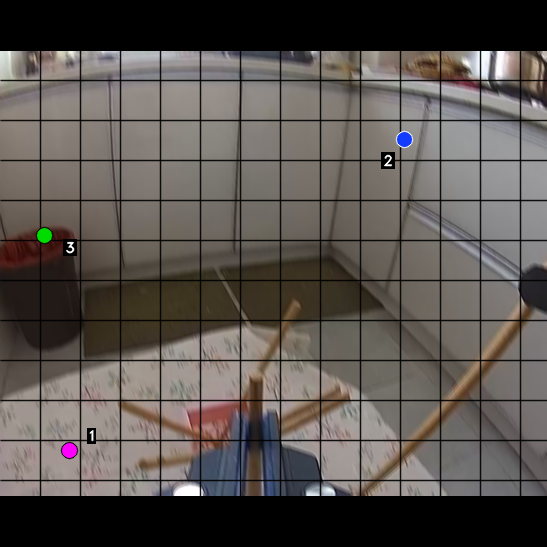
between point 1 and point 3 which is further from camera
Point 3.
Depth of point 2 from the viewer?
0.993m.
